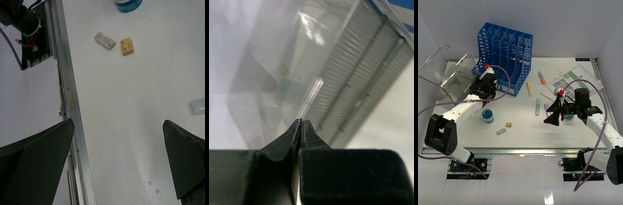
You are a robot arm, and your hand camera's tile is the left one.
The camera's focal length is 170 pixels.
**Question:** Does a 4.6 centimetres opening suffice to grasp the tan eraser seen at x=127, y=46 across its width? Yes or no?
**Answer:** Yes.

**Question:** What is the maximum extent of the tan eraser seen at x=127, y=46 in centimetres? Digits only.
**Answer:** 3.5

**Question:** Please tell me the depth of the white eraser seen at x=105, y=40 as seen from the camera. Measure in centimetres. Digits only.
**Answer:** 37.0

